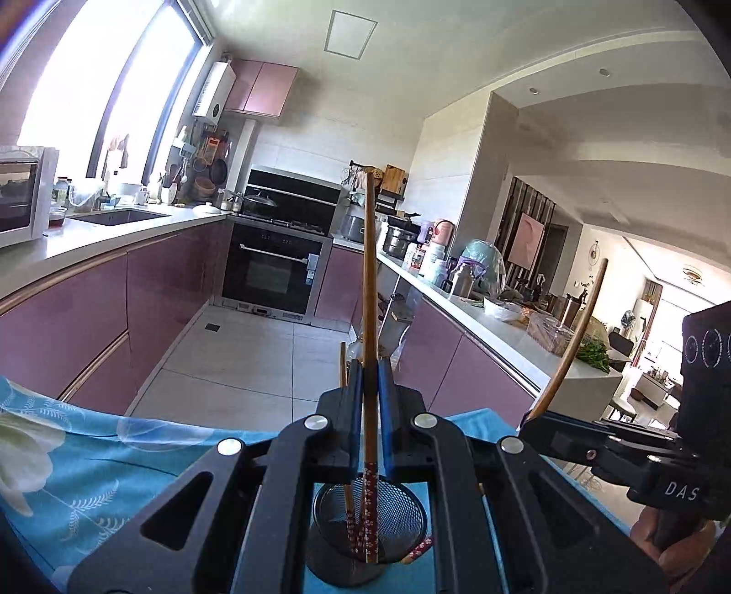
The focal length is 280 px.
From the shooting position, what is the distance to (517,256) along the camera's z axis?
136.80 inches

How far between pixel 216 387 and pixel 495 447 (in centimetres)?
158.5

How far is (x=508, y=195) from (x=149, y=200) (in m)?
3.924

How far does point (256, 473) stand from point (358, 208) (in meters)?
2.827

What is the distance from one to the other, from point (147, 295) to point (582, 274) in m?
5.362

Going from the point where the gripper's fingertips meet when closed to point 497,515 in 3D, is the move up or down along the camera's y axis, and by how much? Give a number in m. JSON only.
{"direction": "down", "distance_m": 0.024}

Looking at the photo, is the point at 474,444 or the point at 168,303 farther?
the point at 168,303

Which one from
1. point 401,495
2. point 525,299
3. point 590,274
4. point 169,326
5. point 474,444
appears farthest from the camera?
point 590,274

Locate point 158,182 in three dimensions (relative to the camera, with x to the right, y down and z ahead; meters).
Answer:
(-1.578, -0.842, 1.551)

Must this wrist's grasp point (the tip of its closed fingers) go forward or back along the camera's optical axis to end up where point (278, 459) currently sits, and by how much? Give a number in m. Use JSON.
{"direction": "back", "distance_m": 0.068}

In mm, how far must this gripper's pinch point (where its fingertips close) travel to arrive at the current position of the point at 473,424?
445

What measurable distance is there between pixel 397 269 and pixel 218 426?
1.326 meters

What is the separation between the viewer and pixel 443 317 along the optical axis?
1.153 metres

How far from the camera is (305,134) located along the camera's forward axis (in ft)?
7.992

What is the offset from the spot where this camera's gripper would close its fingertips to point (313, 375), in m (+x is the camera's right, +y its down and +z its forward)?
(-0.360, 0.492, 1.643)

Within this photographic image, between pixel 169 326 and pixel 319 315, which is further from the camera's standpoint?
pixel 319 315

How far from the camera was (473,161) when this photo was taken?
1.653 m

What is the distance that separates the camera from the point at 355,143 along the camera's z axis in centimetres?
257.0

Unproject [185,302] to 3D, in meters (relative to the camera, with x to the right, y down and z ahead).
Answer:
(-1.178, 0.050, 1.542)

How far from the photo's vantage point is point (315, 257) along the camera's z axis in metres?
2.279

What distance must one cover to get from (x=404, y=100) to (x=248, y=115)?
152.6 cm

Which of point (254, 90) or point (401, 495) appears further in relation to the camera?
point (254, 90)

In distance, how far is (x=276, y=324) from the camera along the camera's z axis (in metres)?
2.289

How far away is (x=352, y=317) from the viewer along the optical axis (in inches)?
99.11

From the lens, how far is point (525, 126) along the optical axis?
81.83 inches

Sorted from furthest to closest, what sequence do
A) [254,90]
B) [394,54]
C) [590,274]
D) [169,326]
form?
[590,274], [254,90], [394,54], [169,326]

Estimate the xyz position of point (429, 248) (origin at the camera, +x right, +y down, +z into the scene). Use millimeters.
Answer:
(407, -308, 1830)
